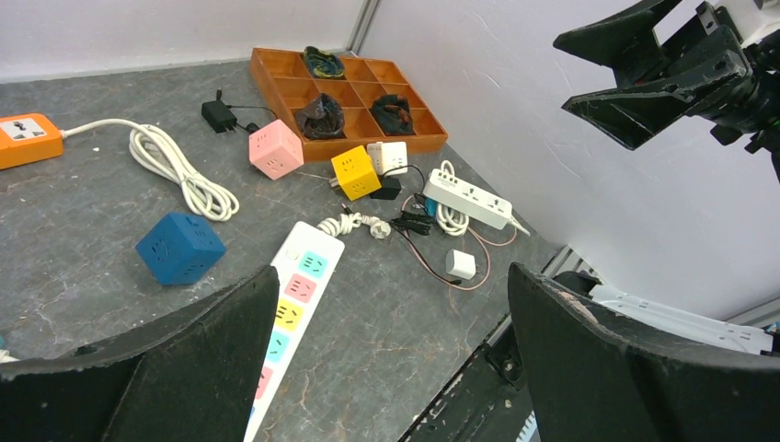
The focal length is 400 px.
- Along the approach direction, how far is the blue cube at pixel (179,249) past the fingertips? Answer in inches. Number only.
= 6.8
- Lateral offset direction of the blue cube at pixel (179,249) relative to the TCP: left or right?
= left
